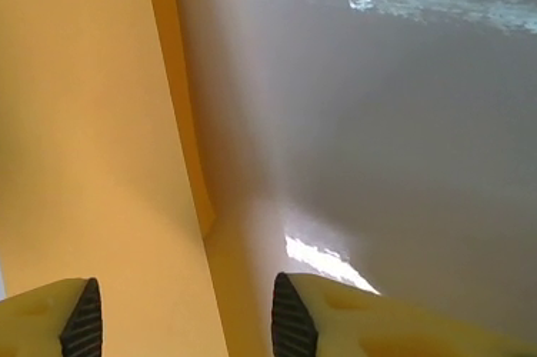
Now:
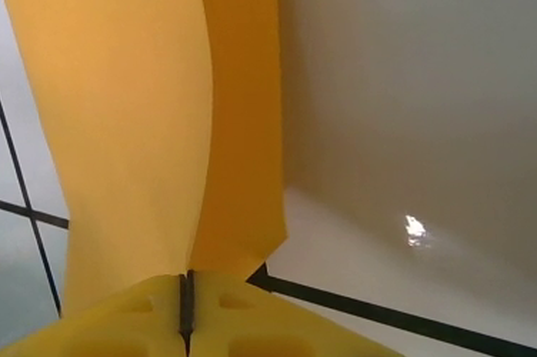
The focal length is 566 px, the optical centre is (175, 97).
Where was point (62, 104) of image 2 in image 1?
out of view
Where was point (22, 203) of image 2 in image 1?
out of view
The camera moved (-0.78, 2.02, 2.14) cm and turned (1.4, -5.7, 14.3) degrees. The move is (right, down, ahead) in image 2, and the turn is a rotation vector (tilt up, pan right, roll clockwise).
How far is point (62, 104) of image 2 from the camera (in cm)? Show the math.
Match in image 1: out of view, so can't triangulate
Depth ~ 14.9 cm
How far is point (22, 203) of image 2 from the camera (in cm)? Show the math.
Match in image 1: out of view, so can't triangulate
Depth ~ 19.9 cm
